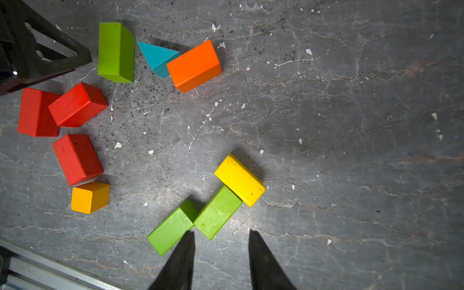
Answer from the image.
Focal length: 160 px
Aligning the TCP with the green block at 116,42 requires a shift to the left.
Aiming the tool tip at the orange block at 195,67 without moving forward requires 3.6 cm to the left and 7.9 cm up.
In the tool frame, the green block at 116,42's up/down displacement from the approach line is 10.4 cm up.
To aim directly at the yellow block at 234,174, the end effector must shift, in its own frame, down.
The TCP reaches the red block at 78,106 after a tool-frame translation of 19.3 cm to the left, 3.6 cm up and 14.6 cm forward.
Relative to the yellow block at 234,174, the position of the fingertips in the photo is lower.
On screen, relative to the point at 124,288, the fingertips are higher.
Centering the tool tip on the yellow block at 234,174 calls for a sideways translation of 1.0 cm to the right.
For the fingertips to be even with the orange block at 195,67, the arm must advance 14.6 cm.
